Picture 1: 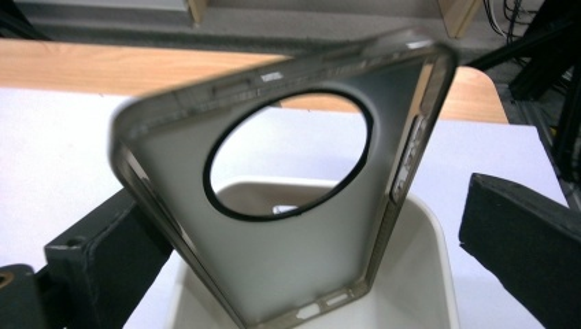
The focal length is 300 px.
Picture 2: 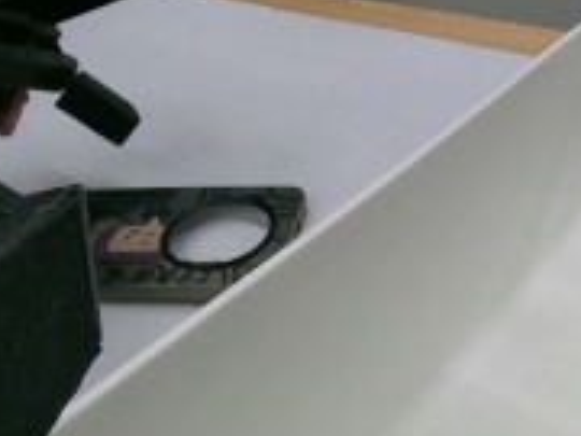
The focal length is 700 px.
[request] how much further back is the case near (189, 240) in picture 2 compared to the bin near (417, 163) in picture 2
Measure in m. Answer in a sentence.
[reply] Relative to the bin near (417, 163) in picture 2, the case near (189, 240) in picture 2 is further back by 0.151 meters.
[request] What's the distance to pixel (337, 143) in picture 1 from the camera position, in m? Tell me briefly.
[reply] Pixel (337, 143) in picture 1 is at a depth of 0.252 meters.
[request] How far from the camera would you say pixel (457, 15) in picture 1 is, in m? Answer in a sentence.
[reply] Pixel (457, 15) in picture 1 lies at roughly 1.220 meters from the camera.
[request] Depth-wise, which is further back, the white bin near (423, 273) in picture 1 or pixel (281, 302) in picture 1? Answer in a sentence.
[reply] Between the white bin near (423, 273) in picture 1 and pixel (281, 302) in picture 1, the one lying at greater depth is pixel (281, 302) in picture 1.
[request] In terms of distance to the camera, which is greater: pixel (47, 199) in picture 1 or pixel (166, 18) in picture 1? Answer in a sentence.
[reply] Between pixel (166, 18) in picture 1 and pixel (47, 199) in picture 1, the one that lies farther from the camera is pixel (166, 18) in picture 1.
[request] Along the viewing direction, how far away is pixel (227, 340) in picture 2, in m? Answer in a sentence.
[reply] The z-distance from the camera to pixel (227, 340) in picture 2 is 0.172 meters.
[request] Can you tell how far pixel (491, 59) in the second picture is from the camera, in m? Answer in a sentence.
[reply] Measured from the camera, pixel (491, 59) in the second picture is 0.469 meters away.
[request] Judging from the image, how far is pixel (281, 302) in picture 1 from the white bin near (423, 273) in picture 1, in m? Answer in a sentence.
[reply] The real-world distance between pixel (281, 302) in picture 1 and the white bin near (423, 273) in picture 1 is approximately 0.069 meters.
